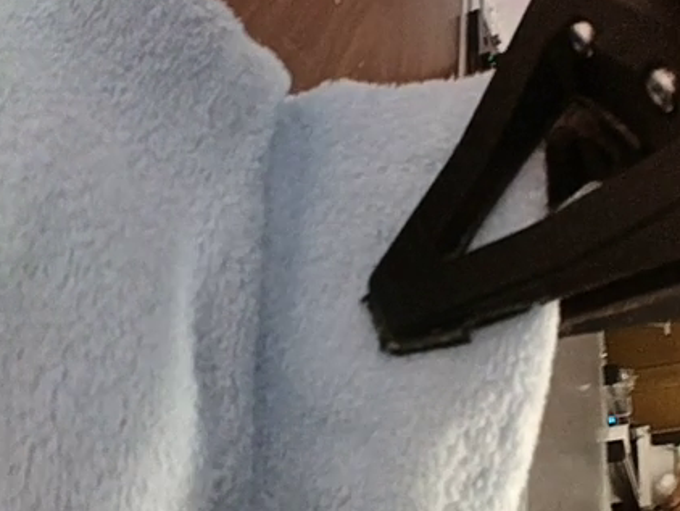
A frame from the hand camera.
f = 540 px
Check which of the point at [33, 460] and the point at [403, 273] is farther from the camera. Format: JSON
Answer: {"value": "point at [403, 273]"}
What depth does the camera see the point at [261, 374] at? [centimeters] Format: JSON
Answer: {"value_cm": 10.7}
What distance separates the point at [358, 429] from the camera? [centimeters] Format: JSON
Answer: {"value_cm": 9.1}
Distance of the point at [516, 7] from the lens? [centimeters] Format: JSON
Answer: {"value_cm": 54.6}
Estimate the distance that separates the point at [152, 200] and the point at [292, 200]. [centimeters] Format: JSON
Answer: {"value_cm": 3.5}
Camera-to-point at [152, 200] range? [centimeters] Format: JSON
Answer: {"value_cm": 9.6}
